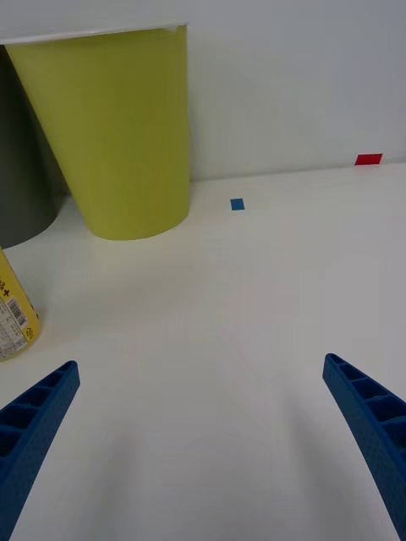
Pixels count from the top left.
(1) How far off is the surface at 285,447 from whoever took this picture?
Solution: 21.8 centimetres, roughly.
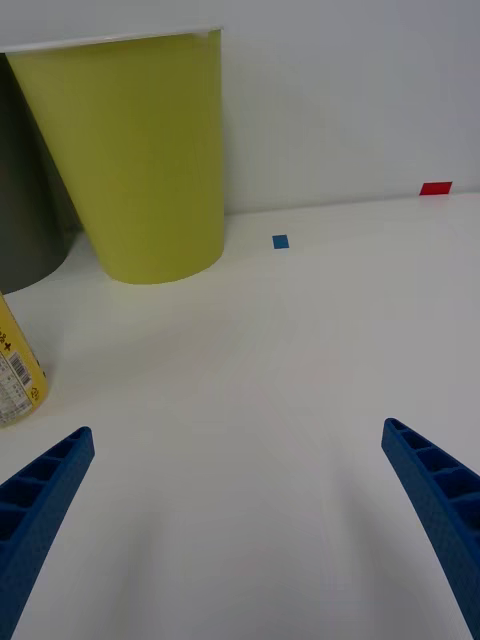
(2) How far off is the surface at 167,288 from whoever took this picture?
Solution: 43.9 centimetres, roughly.
